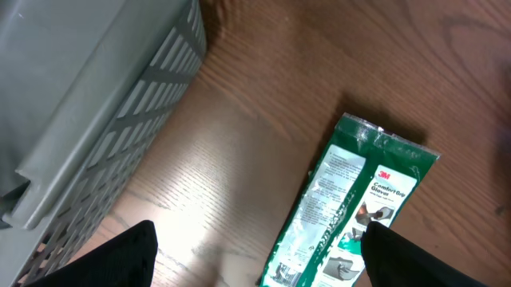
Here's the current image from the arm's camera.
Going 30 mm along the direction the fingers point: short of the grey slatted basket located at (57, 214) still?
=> Yes
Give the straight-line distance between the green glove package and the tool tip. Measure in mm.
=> 291 mm
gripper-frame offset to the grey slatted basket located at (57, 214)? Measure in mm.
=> Left by 127 mm, down by 41 mm and forward by 56 mm
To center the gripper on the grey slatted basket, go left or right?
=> Left
